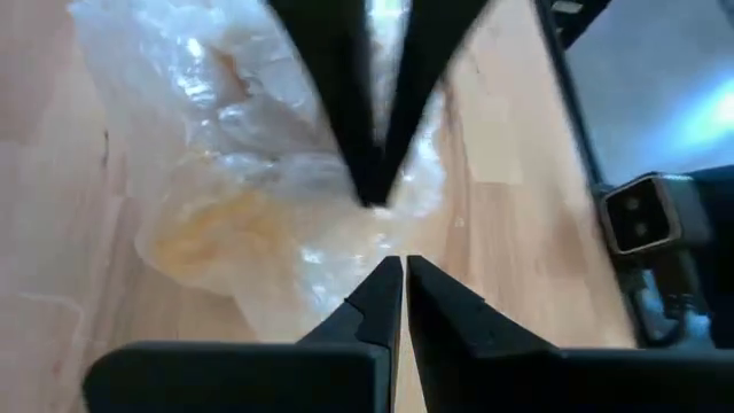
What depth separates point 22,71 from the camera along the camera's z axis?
229 millimetres

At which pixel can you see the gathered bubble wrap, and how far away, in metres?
(345, 246), 0.220 metres

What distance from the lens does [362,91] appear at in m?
0.101

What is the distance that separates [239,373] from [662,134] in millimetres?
1797

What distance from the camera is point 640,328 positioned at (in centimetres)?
24.3

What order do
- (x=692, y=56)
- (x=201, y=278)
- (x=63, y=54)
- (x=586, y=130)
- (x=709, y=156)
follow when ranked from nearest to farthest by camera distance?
1. (x=201, y=278)
2. (x=63, y=54)
3. (x=586, y=130)
4. (x=709, y=156)
5. (x=692, y=56)

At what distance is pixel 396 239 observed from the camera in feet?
0.770

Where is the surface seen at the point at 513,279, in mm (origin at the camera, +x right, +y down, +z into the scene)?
(92, 45, 240)

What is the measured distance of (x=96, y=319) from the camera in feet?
0.600

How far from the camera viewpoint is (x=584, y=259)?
258 mm

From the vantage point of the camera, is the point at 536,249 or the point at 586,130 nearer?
the point at 536,249

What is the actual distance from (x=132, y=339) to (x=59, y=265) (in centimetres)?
5.5

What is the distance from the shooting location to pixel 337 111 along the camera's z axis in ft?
0.348

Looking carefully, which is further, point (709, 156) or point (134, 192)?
point (709, 156)

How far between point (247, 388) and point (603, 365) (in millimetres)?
34

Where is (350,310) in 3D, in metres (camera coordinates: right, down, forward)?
(-0.004, 0.019, 0.070)

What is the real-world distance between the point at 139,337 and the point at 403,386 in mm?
138

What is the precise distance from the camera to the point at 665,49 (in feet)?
5.369
